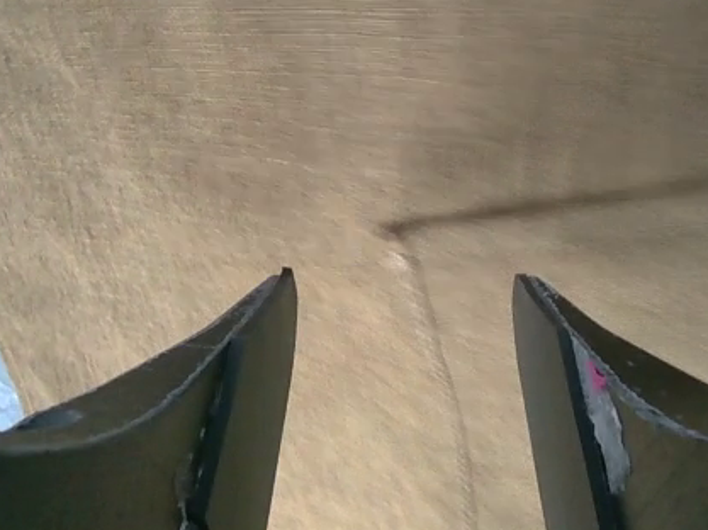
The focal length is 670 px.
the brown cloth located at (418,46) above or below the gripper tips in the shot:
above
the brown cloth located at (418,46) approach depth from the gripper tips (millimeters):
51
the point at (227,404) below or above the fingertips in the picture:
below
